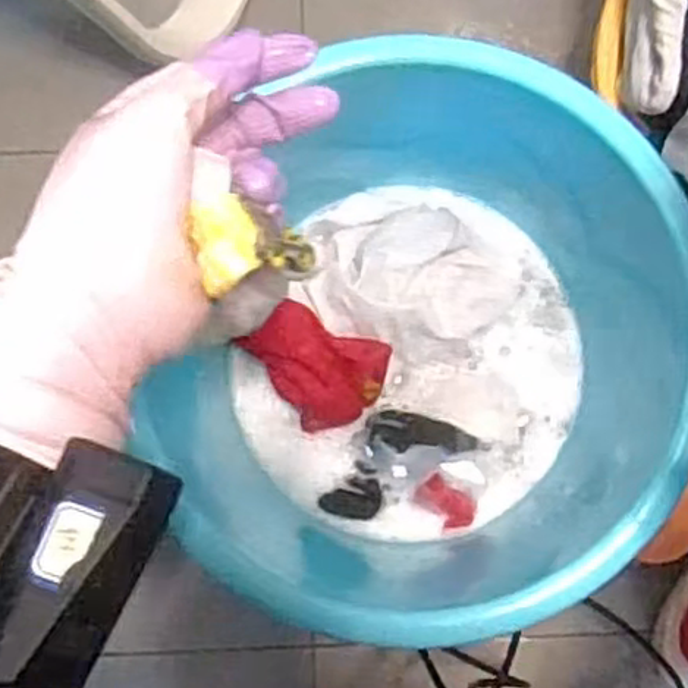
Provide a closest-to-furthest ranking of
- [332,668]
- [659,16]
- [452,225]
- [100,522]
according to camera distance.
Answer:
[100,522] < [659,16] < [452,225] < [332,668]

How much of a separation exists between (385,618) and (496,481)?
16.6cm

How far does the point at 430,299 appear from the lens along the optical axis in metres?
0.625

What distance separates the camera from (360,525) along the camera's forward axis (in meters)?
0.651

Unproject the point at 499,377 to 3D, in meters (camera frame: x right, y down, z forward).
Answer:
(0.108, 0.023, 0.655)

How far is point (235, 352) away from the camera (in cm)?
65.8

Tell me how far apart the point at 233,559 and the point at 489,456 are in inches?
7.29

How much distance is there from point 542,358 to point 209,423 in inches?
9.25

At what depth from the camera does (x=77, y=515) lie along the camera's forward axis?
0.905ft

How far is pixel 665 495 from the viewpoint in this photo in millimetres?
472

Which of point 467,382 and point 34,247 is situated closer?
point 34,247

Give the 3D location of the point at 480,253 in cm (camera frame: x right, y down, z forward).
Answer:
(9.7, -6.5, 66.9)

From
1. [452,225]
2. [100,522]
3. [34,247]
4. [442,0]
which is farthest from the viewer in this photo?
[442,0]

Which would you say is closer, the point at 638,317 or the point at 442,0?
the point at 638,317

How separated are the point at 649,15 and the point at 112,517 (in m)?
0.502

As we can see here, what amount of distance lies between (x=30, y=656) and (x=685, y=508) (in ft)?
1.831

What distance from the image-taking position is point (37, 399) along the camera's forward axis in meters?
0.286

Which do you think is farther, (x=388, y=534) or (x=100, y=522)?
(x=388, y=534)

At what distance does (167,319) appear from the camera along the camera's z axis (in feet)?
1.056

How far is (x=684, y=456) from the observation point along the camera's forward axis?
0.477 meters

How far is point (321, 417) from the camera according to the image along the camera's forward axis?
0.654 m

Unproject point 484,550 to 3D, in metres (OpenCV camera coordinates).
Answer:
(0.097, 0.142, 0.654)

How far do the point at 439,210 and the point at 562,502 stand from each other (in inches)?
8.74
